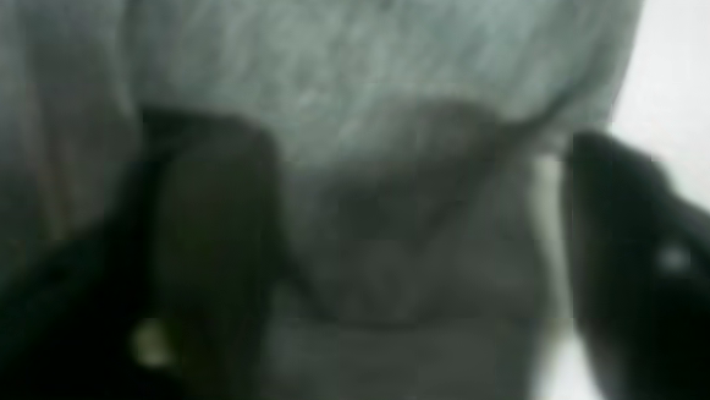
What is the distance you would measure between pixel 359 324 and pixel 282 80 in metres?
0.045

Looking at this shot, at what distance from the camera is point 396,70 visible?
11.0cm

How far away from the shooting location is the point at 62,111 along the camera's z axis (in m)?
0.115

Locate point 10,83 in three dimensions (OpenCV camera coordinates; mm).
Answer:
(-55, -19, 115)

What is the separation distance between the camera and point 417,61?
10.9cm

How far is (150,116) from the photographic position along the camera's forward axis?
11.5 cm

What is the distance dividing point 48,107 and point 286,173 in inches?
1.57

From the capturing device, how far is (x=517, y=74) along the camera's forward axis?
0.360ft

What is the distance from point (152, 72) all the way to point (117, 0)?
0.012 metres

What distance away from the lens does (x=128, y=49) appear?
11.2 cm

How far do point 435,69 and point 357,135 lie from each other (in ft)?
0.056

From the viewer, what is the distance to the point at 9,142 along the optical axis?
0.118 metres

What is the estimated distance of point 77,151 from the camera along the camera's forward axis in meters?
0.117

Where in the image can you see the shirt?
(392,359)

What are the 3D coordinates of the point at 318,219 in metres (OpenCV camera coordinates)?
(-0.006, 0.003, 0.117)
